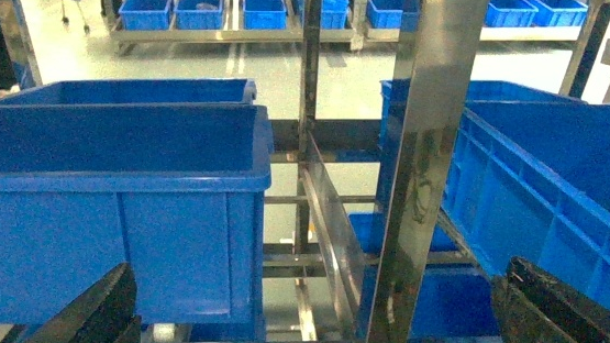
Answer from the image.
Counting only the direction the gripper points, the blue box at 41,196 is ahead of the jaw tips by 26.3 centimetres.
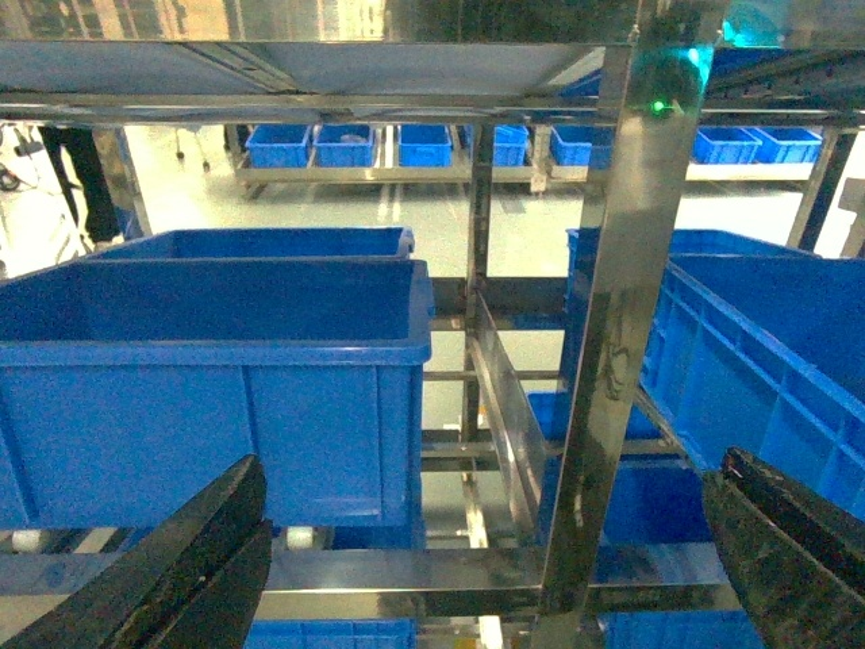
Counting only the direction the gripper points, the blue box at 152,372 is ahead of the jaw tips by 26.4 centimetres.
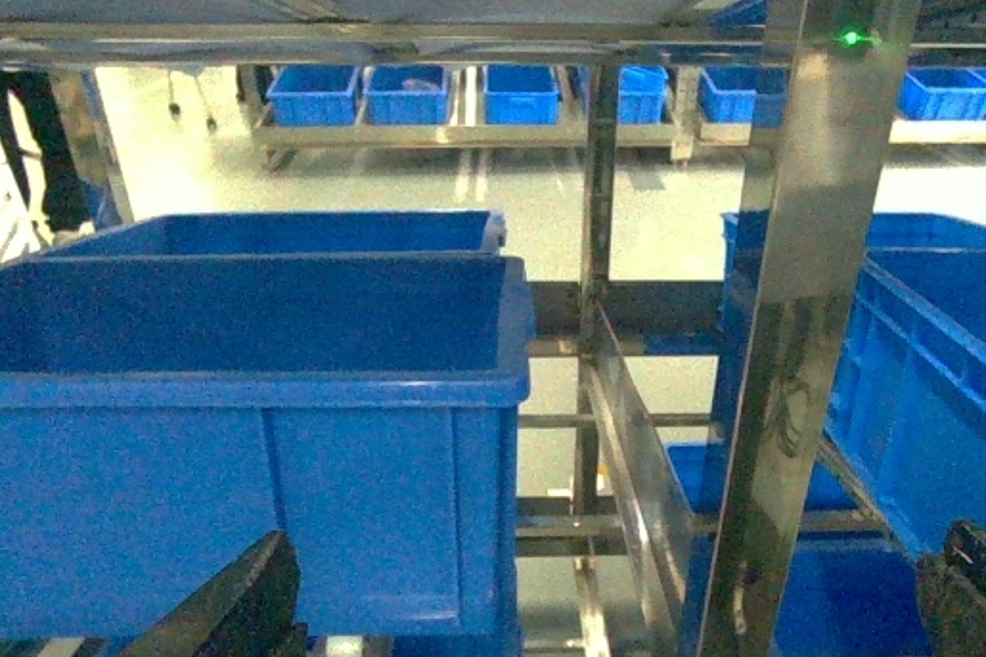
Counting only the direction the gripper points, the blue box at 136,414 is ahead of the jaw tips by 26.3 centimetres.
